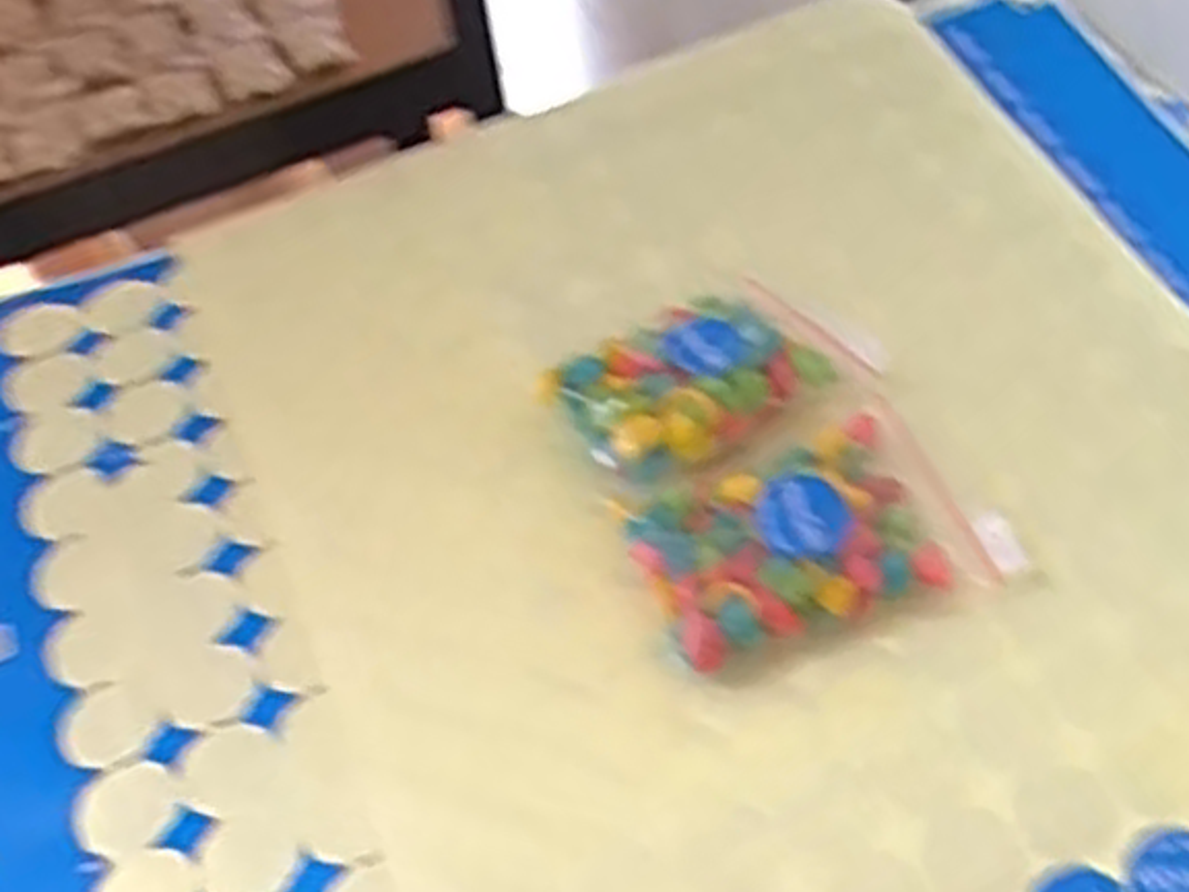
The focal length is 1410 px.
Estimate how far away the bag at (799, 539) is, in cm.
44.0
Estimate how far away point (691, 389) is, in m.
0.462
